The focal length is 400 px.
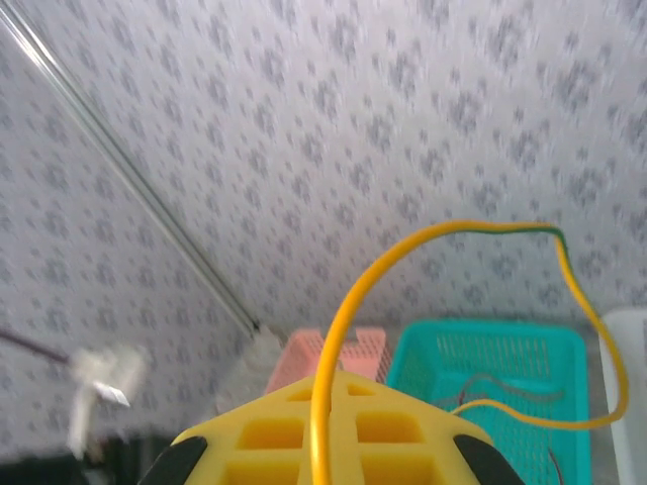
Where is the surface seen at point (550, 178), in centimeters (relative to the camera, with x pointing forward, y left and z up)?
(49.1, -28.2, 8.1)

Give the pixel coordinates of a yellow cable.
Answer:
(404, 253)

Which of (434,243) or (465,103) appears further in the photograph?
(434,243)

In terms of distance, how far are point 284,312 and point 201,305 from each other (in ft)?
0.664

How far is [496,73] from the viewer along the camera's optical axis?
43.7cm

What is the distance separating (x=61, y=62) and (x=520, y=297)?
90.1 cm

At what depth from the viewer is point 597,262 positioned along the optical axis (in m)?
0.541

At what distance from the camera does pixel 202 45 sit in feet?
1.867

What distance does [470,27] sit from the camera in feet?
1.376

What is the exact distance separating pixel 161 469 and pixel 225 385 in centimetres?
92.5

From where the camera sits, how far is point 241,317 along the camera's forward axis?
3.404 ft

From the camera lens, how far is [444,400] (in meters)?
0.655

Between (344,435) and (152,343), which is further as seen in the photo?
(152,343)

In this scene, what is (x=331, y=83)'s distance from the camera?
1.730 ft

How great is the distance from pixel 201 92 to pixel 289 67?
17.3 centimetres

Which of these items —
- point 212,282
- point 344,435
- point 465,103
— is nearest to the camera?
point 344,435

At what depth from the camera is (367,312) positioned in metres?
0.840

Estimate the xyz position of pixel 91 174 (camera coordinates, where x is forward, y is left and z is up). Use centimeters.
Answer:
(76.6, 45.7, 13.4)
